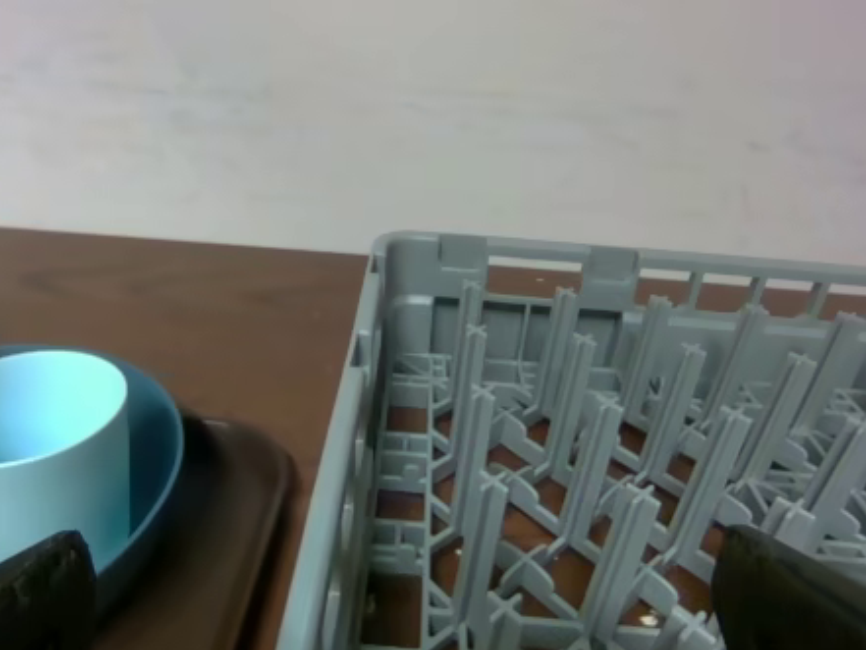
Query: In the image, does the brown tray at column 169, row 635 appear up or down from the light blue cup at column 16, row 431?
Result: down
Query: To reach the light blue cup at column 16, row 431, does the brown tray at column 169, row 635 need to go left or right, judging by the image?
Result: left
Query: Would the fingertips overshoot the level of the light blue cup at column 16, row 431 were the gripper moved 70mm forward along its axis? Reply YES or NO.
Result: NO.
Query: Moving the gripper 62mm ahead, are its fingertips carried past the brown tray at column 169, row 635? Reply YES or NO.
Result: NO.
